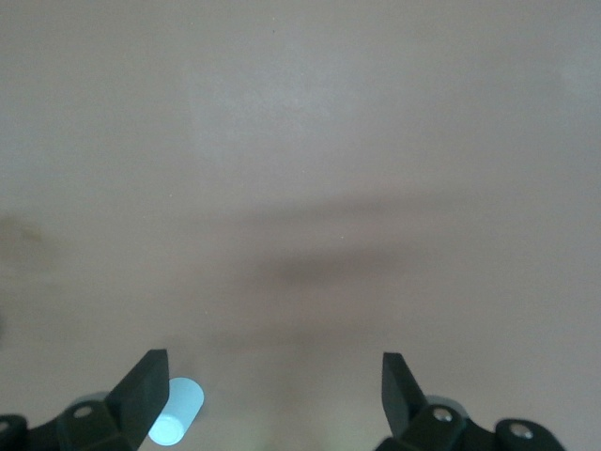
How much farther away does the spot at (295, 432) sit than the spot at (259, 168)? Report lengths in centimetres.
My estimate is 10.2 cm.
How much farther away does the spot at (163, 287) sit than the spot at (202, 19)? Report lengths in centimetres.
My estimate is 8.8 cm.
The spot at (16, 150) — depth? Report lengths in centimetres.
54.4 cm or so.
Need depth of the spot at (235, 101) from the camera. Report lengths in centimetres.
Roughly 52.8 cm.
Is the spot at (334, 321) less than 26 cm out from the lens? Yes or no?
no
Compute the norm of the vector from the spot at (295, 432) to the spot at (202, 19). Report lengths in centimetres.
Looks like 68.8 cm.
